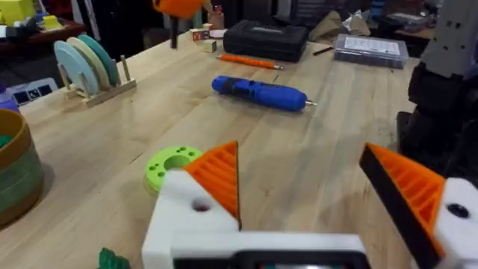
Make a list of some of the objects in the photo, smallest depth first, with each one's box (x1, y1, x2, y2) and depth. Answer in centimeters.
1. brown green pot: [0, 109, 44, 227]; 32.0 cm
2. green plastic object: [146, 146, 202, 192]; 40.2 cm
3. blue electric screwdriver: [212, 75, 317, 111]; 53.3 cm
4. black plastic case: [223, 20, 308, 62]; 74.7 cm
5. orange pen: [217, 54, 284, 69]; 75.8 cm
6. wooden toy block: [202, 40, 217, 53]; 83.7 cm
7. wooden toy block: [190, 29, 210, 41]; 92.9 cm
8. brown paper bag: [349, 16, 370, 36]; 107.5 cm

